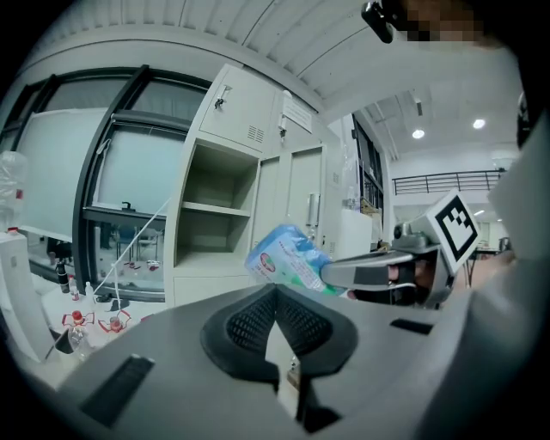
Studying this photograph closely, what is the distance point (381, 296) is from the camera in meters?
0.127

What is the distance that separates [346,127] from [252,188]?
8.468ft

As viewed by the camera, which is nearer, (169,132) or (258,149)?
(258,149)

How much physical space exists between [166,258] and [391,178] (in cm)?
681.7

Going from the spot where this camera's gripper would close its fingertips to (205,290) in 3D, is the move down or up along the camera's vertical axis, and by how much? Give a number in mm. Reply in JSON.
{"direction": "down", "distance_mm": 179}

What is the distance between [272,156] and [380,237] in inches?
125.05

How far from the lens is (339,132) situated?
177.6 centimetres

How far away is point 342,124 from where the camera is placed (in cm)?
186.3

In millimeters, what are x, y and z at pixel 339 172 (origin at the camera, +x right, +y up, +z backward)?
(446, 335, -819)

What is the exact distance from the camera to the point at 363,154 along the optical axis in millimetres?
3230

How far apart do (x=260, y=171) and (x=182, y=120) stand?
1070 millimetres

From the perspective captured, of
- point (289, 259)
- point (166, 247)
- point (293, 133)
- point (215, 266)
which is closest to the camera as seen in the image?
point (289, 259)

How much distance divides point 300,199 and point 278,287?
312 millimetres

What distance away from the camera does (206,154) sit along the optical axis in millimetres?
460

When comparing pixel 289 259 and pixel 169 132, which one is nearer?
pixel 289 259

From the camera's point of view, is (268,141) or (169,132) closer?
(268,141)

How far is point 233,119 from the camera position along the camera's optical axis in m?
0.413

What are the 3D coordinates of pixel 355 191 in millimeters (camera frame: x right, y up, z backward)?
(710, 258, -1026)

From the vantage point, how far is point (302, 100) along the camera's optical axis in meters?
1.311

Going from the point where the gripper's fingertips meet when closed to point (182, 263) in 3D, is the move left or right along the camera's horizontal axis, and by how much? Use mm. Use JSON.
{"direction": "left", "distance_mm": 325}

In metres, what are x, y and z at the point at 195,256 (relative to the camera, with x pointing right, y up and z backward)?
(-0.336, -0.154, -0.490)

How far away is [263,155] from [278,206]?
0.794 ft

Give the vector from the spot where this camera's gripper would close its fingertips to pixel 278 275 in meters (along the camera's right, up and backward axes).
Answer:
(-0.003, -0.023, -0.061)

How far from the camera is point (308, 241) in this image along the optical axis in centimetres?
16.1

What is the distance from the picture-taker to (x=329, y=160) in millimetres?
757

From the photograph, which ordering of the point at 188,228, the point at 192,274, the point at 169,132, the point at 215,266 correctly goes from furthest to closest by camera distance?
the point at 169,132 > the point at 188,228 > the point at 215,266 > the point at 192,274

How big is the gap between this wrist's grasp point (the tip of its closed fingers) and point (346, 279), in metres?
0.074
